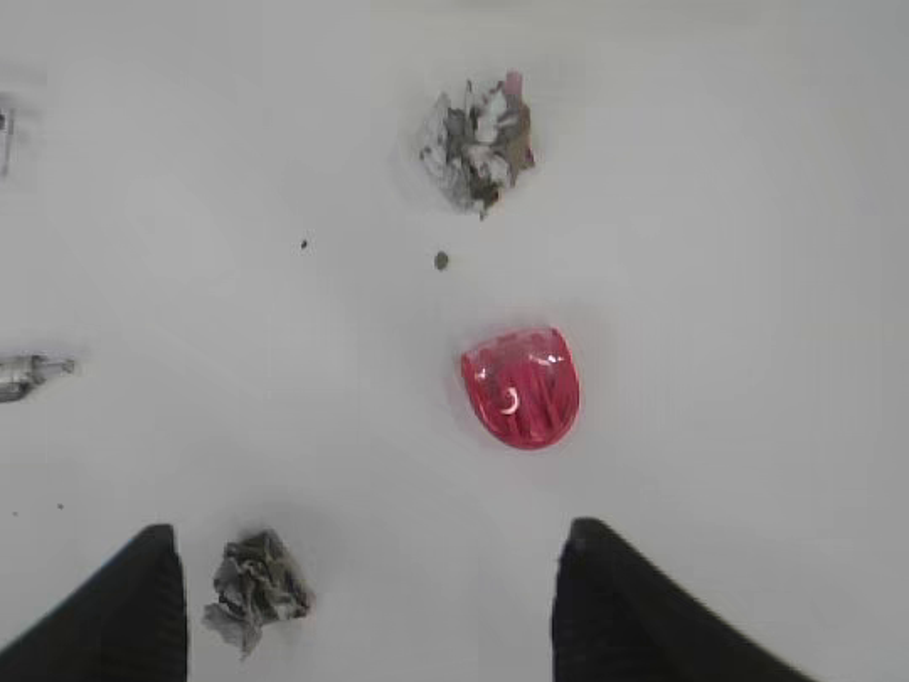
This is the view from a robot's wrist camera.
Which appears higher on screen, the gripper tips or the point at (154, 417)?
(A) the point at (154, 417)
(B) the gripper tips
A

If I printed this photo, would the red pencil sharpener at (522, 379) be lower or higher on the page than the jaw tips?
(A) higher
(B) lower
A

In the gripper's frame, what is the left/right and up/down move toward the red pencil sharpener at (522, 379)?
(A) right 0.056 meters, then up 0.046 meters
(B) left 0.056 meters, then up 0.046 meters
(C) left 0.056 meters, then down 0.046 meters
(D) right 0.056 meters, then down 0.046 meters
D

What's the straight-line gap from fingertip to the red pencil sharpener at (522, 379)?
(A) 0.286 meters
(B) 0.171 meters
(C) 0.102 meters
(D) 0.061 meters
B

